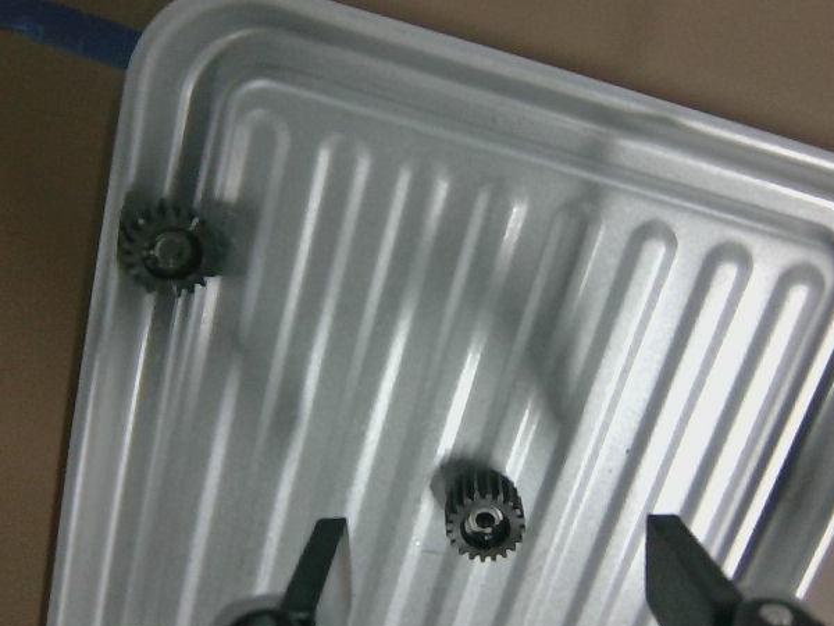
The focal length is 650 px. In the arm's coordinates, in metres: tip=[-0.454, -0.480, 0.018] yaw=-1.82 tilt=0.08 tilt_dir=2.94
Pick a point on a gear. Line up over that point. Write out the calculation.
Gear: pixel (483, 507)
Going straight down, the gripper lands at: (491, 516)
Gap right in the image ≈ -0.002 m
Gap up in the image ≈ 0.004 m
Image right, in the arm's axes = (cos(yaw), sin(yaw)) = (cos(-1.82), sin(-1.82)) = (-0.247, -0.969)
Image up, in the arm's axes = (-sin(yaw), cos(yaw)) = (0.969, -0.247)
Move = gap right × image right + gap up × image up = -0.002 × (-0.247, -0.969) + 0.004 × (0.969, -0.247) = (0.004, 0.001) m
Goal = tip + move = (-0.454, -0.480) + (0.004, 0.001) = (-0.450, -0.479) m
Length of the move = √(0.004² + 0.001²) = 0.004 m
Lined up before the move (within 0.02 m)? 0.004 < 0.02, so yes
